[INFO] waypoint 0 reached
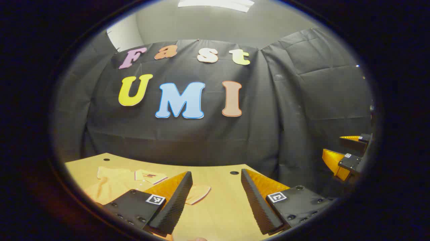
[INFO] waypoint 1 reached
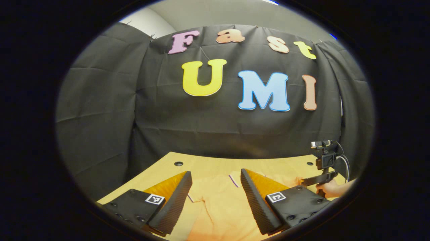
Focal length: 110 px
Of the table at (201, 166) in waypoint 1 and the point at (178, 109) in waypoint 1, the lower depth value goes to the table at (201, 166) in waypoint 1.
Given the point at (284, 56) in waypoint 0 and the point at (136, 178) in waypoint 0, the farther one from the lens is the point at (284, 56) in waypoint 0.
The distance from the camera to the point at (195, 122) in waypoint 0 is 732 millimetres.
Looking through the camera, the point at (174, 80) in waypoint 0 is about 778 millimetres away.
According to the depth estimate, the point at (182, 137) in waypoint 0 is 712 millimetres from the camera.
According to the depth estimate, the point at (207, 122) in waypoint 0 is 739 millimetres from the camera.
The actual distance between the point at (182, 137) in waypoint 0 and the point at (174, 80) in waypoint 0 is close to 532 millimetres.
